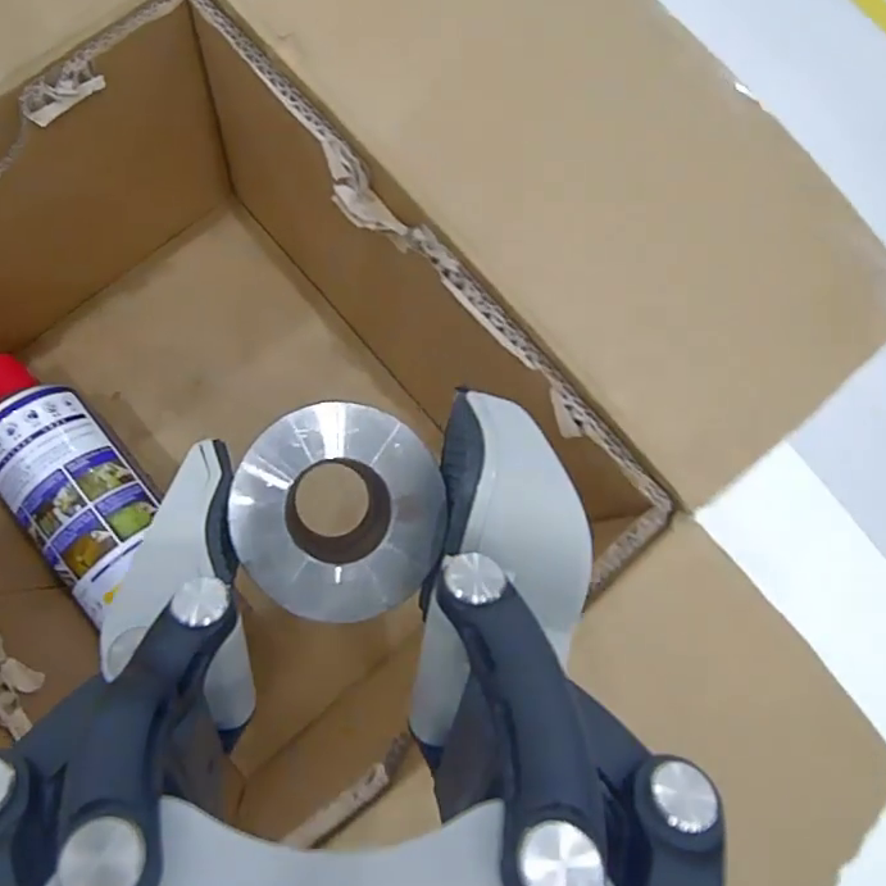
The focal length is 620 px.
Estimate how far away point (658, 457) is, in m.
0.219
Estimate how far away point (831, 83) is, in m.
1.182
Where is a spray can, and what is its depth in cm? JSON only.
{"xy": [51, 462], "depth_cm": 30.4}
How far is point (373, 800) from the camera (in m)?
0.205
